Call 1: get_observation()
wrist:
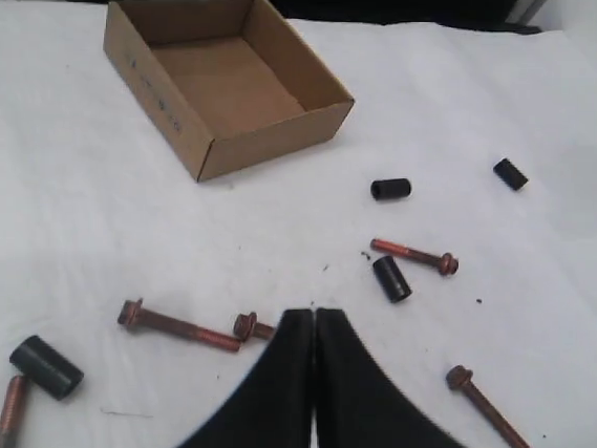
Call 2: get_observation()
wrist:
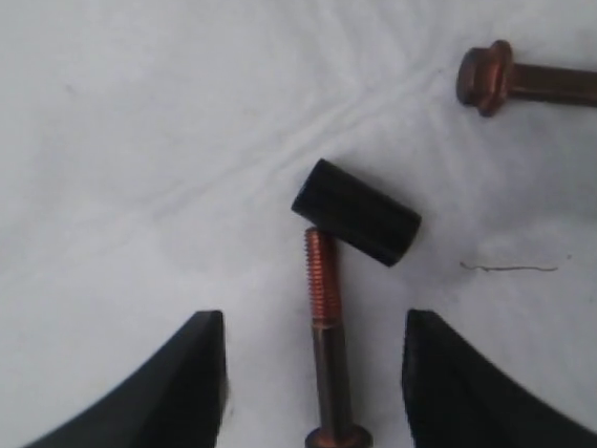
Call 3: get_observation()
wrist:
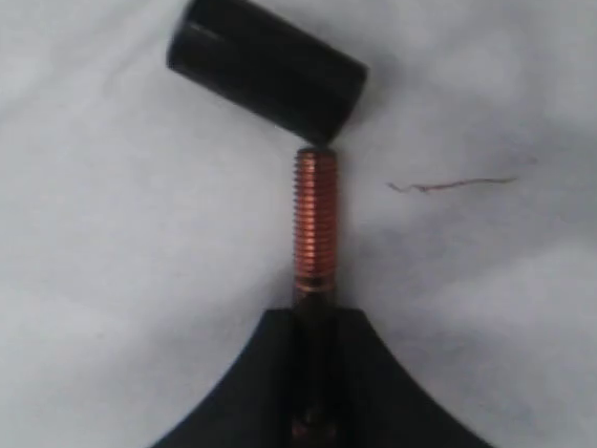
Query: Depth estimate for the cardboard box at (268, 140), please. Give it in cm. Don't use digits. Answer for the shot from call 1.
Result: forty centimetres
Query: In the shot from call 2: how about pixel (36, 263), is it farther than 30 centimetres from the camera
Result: no
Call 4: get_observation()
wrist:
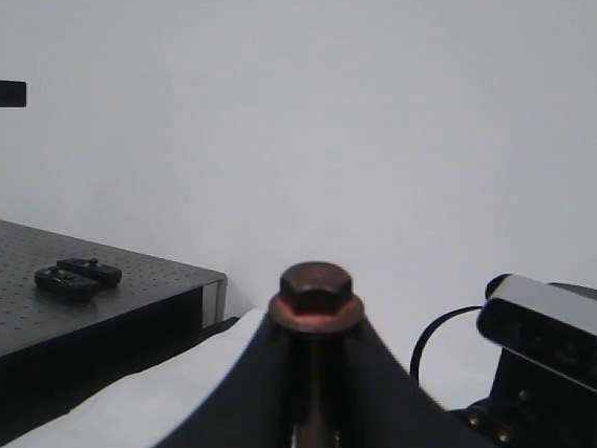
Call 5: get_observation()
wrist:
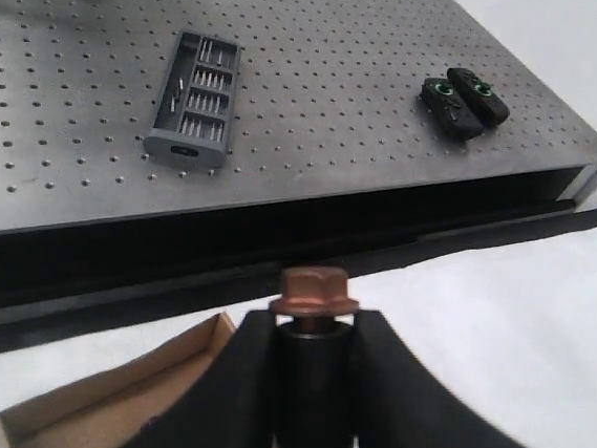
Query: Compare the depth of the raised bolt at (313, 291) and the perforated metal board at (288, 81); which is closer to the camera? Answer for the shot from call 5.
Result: the raised bolt
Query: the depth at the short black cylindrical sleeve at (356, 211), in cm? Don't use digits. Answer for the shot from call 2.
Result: fourteen centimetres
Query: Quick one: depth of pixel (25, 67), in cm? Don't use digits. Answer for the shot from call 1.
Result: thirty-nine centimetres
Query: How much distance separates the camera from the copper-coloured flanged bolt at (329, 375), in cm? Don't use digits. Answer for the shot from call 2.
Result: sixteen centimetres
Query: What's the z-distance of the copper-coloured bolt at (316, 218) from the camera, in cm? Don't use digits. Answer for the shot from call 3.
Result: eleven centimetres
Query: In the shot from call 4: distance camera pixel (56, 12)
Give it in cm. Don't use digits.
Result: ninety-six centimetres
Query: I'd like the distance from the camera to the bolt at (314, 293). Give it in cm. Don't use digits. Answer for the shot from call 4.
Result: eleven centimetres
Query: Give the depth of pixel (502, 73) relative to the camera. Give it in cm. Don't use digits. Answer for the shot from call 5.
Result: seventy-two centimetres
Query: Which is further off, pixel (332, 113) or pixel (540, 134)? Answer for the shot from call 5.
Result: pixel (540, 134)
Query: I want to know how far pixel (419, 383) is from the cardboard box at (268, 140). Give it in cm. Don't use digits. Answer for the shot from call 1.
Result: twenty-one centimetres
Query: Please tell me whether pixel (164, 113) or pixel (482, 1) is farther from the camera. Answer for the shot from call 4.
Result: pixel (164, 113)
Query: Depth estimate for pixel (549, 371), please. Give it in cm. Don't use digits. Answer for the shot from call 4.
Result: twenty centimetres
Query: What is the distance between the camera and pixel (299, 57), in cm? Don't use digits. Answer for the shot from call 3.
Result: nine centimetres
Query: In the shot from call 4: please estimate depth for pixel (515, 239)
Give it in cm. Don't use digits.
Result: sixty-nine centimetres
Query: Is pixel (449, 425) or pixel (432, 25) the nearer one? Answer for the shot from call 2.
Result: pixel (449, 425)
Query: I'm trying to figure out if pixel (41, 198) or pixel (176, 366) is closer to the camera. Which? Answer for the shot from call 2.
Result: pixel (176, 366)
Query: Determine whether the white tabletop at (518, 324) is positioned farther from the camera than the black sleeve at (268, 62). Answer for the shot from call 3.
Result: yes
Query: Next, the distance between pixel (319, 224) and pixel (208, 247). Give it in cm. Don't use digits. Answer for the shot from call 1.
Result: nine centimetres
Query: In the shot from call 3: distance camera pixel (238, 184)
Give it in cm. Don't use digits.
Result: eleven centimetres
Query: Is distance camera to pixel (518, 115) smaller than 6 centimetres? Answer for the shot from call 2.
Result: no
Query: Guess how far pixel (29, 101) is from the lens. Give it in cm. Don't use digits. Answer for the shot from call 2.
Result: fifteen centimetres
